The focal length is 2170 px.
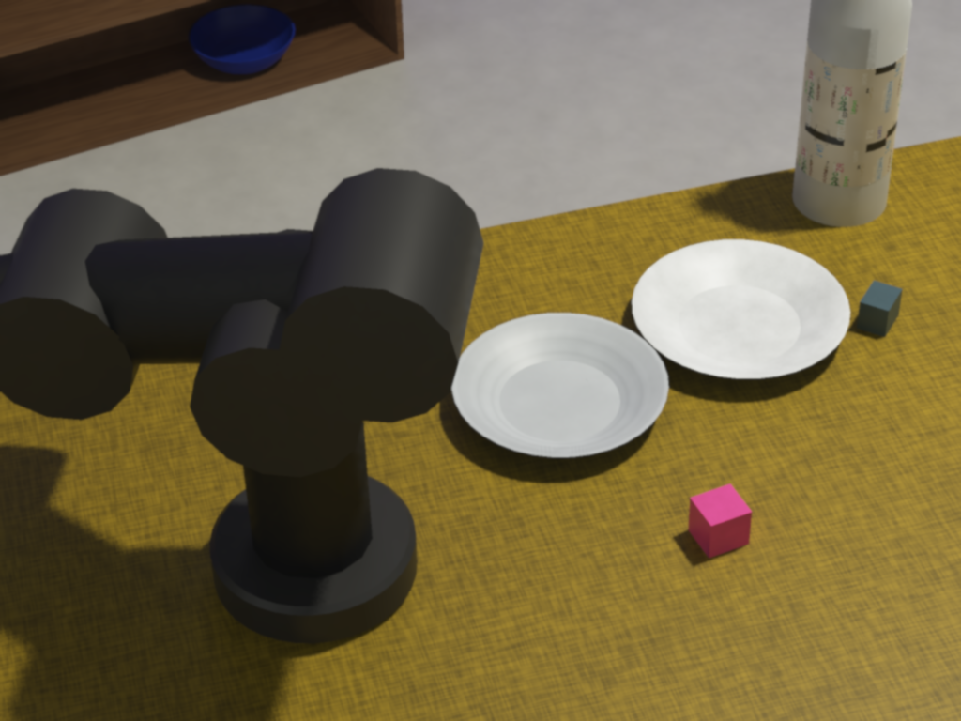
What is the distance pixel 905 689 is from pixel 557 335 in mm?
396

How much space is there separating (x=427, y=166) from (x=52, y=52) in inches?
22.05

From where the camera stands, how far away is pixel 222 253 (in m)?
1.322

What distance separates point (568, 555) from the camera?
146.9 cm

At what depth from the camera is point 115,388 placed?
4.568 ft

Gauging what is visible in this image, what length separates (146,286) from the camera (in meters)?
1.342

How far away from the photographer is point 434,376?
4.119ft

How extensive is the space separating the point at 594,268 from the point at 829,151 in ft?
0.671

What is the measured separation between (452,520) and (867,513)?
0.286 m

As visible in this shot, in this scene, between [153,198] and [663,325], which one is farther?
[153,198]

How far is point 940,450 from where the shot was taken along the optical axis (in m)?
1.539

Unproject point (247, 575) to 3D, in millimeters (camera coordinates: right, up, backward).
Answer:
(-152, -140, -1413)

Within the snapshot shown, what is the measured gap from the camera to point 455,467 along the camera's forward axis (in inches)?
60.46

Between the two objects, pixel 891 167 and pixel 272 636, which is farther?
pixel 891 167

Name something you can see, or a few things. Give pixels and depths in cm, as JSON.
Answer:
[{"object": "plate", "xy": [560, 385], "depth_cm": 159.3}]

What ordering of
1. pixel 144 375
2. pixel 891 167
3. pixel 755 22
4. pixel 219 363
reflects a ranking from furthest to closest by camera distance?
pixel 755 22 > pixel 891 167 > pixel 144 375 > pixel 219 363

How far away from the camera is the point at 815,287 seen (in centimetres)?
165.5

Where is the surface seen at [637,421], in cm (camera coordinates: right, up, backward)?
(11.2, -4.4, -154.4)
